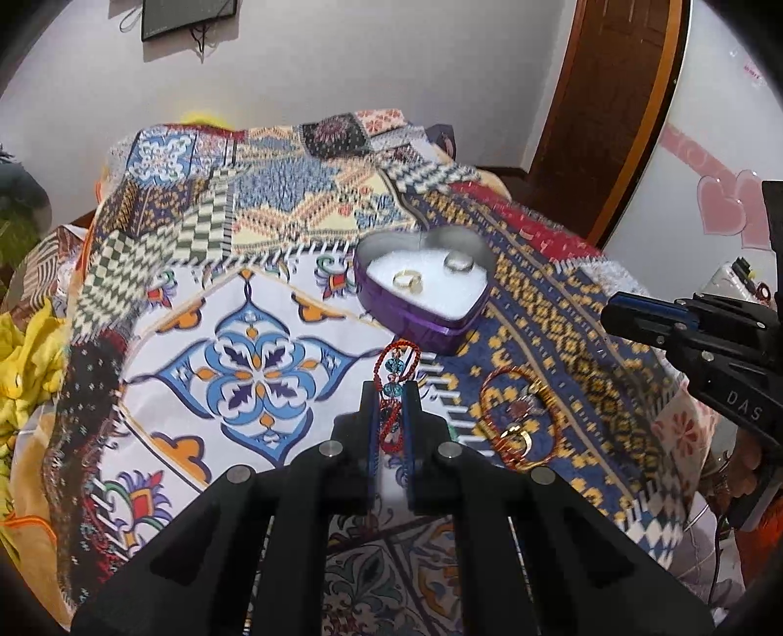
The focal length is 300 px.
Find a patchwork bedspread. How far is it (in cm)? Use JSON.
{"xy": [224, 338], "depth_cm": 16.1}
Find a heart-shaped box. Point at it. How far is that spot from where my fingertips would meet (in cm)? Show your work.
Where the fingertips would meet: at (391, 394), depth ≈ 13.1 cm
Heart-shaped box: at (439, 334), depth ≈ 17.6 cm
Ahead = object depth - fingertip depth = 17.6 - 13.1 = 4.5 cm
Right of the fingertips ≈ 2.8 cm
Down from the fingertips ≈ -2.4 cm
Distance = √(ahead² + right² + down²) = √(4.5² + 2.8² + (-2.4)²) = 5.8 cm
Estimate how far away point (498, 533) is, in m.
0.05
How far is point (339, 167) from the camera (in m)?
0.33
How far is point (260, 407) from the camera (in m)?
0.14
